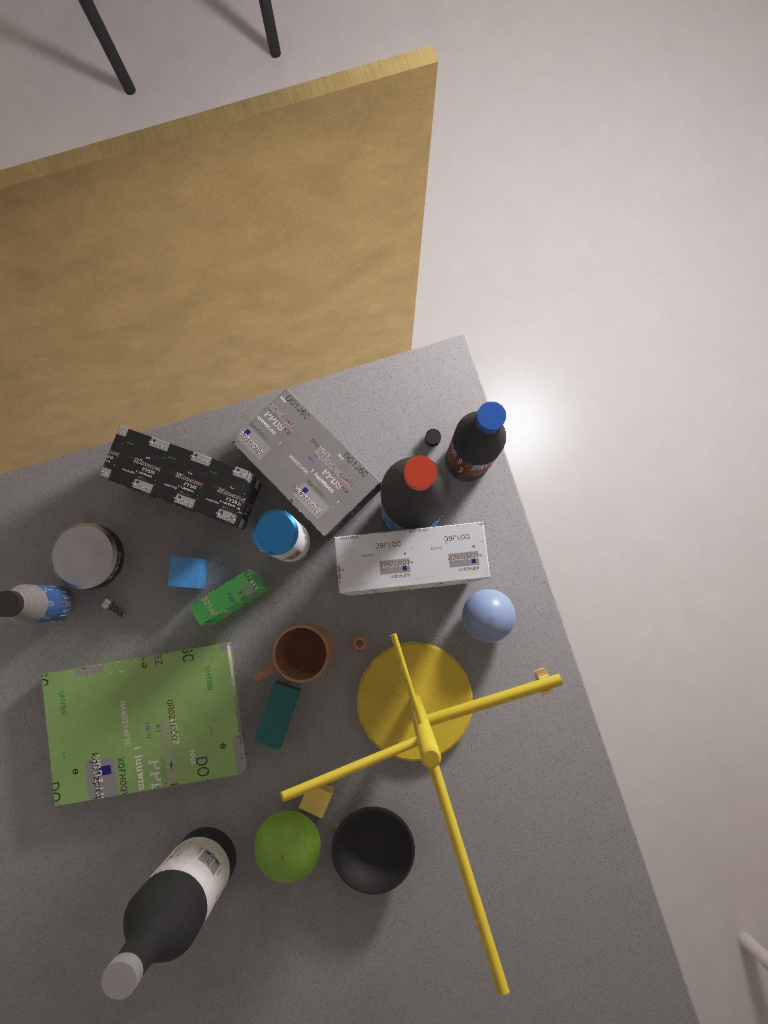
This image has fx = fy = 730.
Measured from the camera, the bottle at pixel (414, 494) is 71.5 centimetres away.
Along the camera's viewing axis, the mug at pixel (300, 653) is 94.5 centimetres out.
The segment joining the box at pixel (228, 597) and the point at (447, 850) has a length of 42.0 centimetres.
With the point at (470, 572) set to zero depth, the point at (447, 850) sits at 15.8 centimetres.
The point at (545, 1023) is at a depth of 89.1 centimetres.
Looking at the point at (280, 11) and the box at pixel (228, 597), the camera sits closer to the box at pixel (228, 597).
